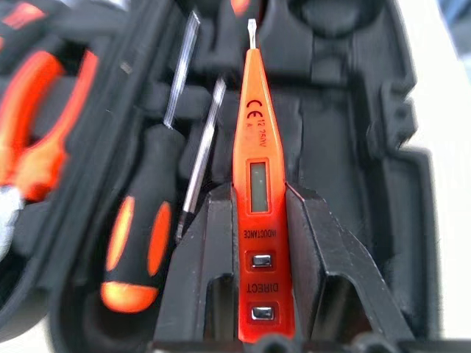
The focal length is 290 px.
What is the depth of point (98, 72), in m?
0.158
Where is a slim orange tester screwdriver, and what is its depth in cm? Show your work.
Pixel: (266, 286)
Edge pixels: (232, 181), (284, 179)
Span in the image = √((284 − 232)² + (181 − 179)²) = 52 px
Real span ≈ 1.6 cm
Distance from the camera = focal length × real span ÷ span in the image = 290 × 1.6 ÷ 52 = 8.9 cm
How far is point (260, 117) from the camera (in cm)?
9.9
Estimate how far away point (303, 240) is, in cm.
6.8
